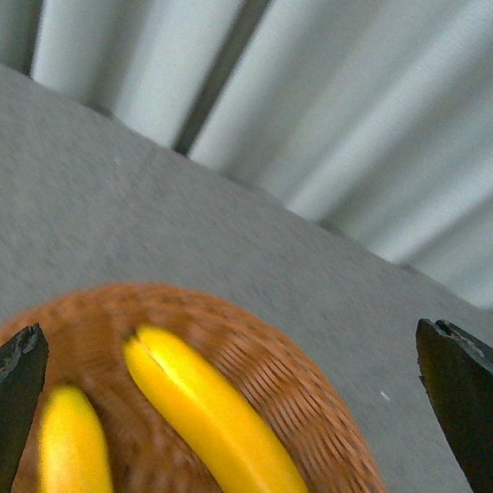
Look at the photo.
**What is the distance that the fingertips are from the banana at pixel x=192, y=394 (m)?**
0.178 metres.

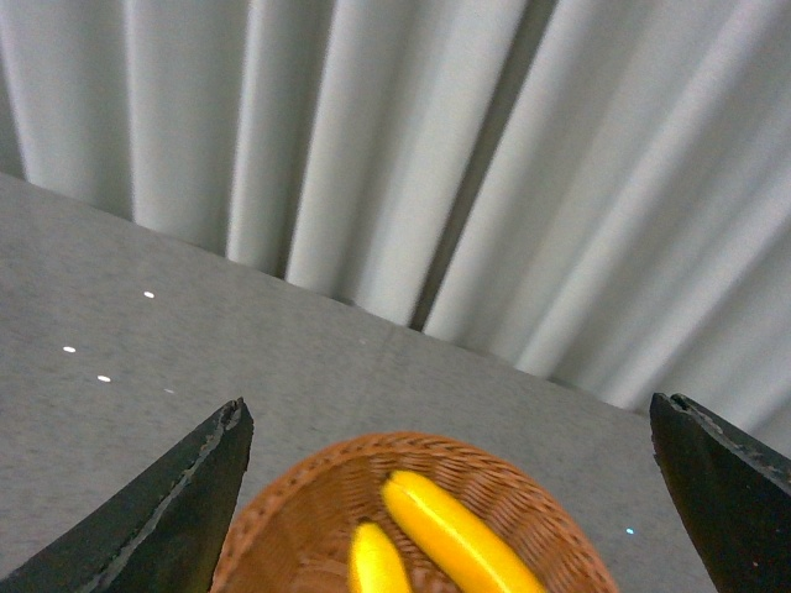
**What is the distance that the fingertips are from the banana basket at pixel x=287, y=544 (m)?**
0.267 metres.

